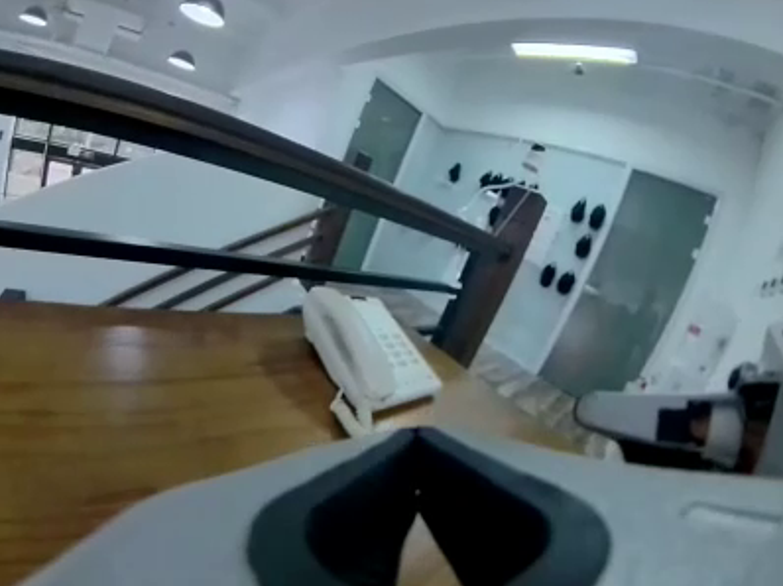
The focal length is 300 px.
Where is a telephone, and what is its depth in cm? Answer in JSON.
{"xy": [370, 351], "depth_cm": 49.9}
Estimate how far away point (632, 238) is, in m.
2.974
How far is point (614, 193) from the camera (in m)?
3.071
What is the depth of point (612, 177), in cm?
307.6
